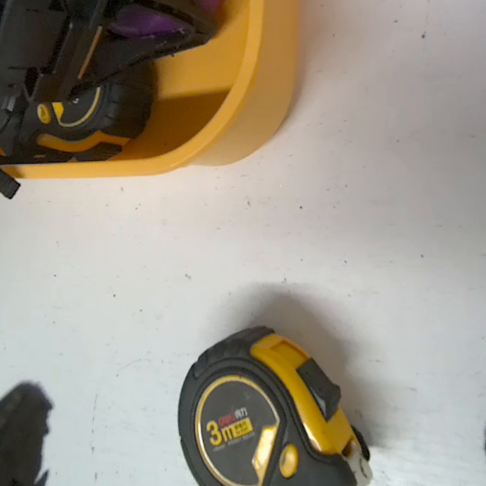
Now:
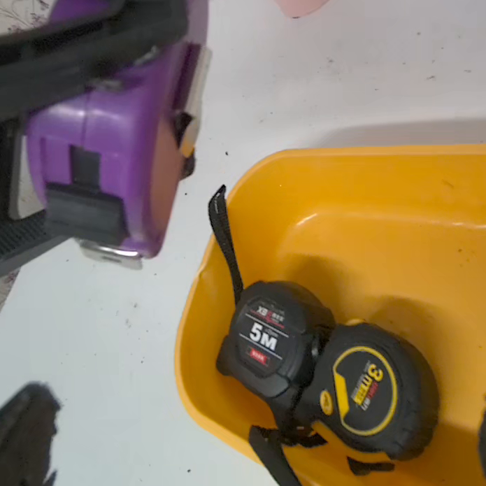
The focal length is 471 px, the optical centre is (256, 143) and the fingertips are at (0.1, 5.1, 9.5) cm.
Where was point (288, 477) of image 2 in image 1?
out of view
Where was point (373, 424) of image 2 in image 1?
[84, 111]
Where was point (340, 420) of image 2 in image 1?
[58, 122]
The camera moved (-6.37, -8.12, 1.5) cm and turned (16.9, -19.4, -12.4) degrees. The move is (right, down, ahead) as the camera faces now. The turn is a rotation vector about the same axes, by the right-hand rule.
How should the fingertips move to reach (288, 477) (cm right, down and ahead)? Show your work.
Same point in image 1: out of view, so can't triangulate
Depth by eye ≈ 20.9 cm
Right of the camera ≈ 1.4 cm
Down from the camera ≈ 13.9 cm
From the fingertips = (right, down, depth) − fingertips = (1.4, 13.9, 20.9) − (0.1, 5.1, 9.5) = (1.3, 8.8, 11.4) cm
Between the fingers? no
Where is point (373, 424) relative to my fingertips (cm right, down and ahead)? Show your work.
Same point in image 1: (84, 111)
Lens distortion: small, but non-square pixels can throw off triangulation
Depth by eye ≈ 23.2 cm
Right of the camera ≈ 5.7 cm
Down from the camera ≈ 12.9 cm
From the fingertips = (right, down, depth) − fingertips = (5.7, 12.9, 23.2) − (0.1, 5.1, 9.5) = (5.6, 7.8, 13.7) cm
Between the fingers? no
